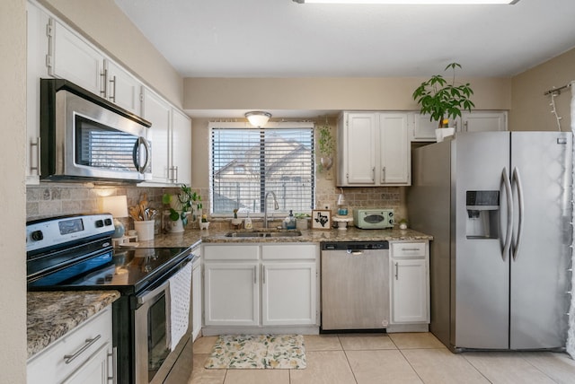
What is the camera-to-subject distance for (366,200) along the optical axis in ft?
11.1

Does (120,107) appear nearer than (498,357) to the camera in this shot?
Yes

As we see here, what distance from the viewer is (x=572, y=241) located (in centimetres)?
231

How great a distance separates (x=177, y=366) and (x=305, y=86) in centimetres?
263

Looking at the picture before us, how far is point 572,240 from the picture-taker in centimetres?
231

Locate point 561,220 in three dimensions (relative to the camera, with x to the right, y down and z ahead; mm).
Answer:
(2192, 226, 2330)

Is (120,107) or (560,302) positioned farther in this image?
(560,302)

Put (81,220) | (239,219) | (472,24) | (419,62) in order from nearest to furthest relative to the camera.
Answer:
1. (81,220)
2. (472,24)
3. (419,62)
4. (239,219)

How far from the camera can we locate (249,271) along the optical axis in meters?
2.67

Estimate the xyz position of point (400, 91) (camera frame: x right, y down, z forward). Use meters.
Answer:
(1.17, -1.05, 3.03)

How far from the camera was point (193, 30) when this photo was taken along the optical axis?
2143 millimetres

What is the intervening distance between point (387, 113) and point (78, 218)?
281cm

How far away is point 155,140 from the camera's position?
7.82ft

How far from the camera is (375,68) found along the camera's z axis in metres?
2.81

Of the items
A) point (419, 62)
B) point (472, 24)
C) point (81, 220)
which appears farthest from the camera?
point (419, 62)

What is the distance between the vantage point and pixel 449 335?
245 centimetres

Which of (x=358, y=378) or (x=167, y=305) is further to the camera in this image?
(x=358, y=378)

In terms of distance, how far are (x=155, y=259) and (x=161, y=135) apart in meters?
1.18

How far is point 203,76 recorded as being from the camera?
299 cm

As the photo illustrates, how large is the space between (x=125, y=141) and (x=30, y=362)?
119cm

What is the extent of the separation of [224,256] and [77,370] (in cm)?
163

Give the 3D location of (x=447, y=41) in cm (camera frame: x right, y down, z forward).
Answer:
(127, -119, 231)

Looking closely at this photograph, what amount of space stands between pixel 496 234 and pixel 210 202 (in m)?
2.79
